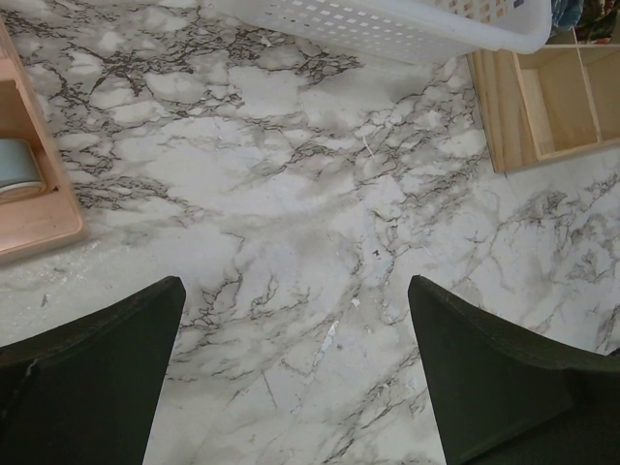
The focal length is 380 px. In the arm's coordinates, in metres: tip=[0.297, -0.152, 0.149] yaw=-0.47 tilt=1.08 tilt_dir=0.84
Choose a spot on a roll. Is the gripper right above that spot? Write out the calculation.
Roll: at (20, 173)
Where the gripper would land: (220, 289)
Offset right in the image ~ -0.115 m
Offset up in the image ~ 0.059 m
Image right, in the arm's axes = (cos(yaw), sin(yaw)) = (cos(-0.47), sin(-0.47)) = (0.892, -0.453)
Image up, in the arm's axes = (-sin(yaw), cos(yaw)) = (0.453, 0.892)
Move = offset right * image right + offset up * image up = -0.115 * (0.892, -0.453) + 0.059 * (0.453, 0.892) = (-0.076, 0.105) m
Goal = tip + move = (0.297, -0.152) + (-0.076, 0.105) = (0.221, -0.047) m
Length of the move = sqrt((-0.076)**2 + 0.105**2) = 0.130 m
Lined up (within 0.02 m)? 0.130 >= 0.02, so no
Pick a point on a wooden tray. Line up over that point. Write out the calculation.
Wooden tray: at (46, 222)
Where the gripper would land: (220, 289)
Offset right in the image ~ -0.108 m
Offset up in the image ~ 0.040 m
Image right, in the arm's axes = (cos(yaw), sin(yaw)) = (cos(-0.47), sin(-0.47)) = (0.892, -0.453)
Image up, in the arm's axes = (-sin(yaw), cos(yaw)) = (0.453, 0.892)
Move = offset right * image right + offset up * image up = -0.108 * (0.892, -0.453) + 0.040 * (0.453, 0.892) = (-0.078, 0.085) m
Goal = tip + move = (0.297, -0.152) + (-0.078, 0.085) = (0.219, -0.067) m
Length of the move = sqrt((-0.078)**2 + 0.085**2) = 0.115 m
Lined up already (within 0.02 m)? 0.115 >= 0.02, so no
